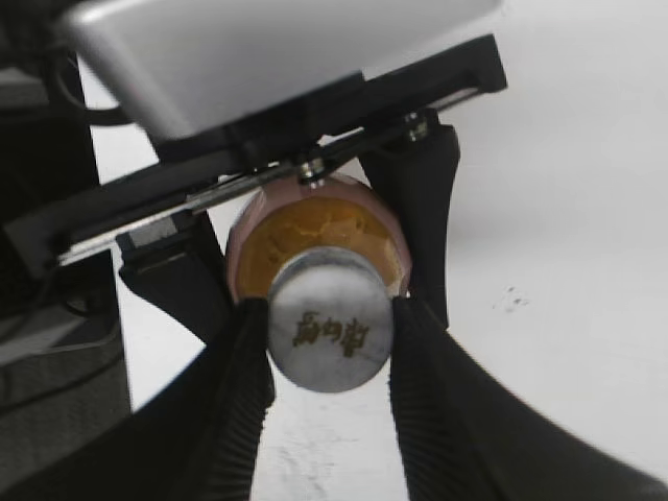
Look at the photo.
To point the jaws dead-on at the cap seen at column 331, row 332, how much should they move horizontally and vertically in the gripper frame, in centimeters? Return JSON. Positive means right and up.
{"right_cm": 0.0, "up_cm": 0.8}
